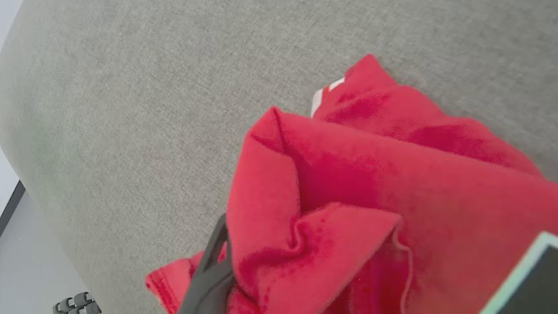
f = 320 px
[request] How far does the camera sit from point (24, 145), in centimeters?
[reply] 29.5 centimeters
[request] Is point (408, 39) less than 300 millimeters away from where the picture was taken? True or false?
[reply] true
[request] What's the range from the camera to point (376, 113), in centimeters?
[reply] 13.8 centimeters
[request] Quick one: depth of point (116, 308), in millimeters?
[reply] 218 millimeters
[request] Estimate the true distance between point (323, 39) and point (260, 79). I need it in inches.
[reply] 1.5 inches
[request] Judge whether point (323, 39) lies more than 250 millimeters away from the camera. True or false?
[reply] false
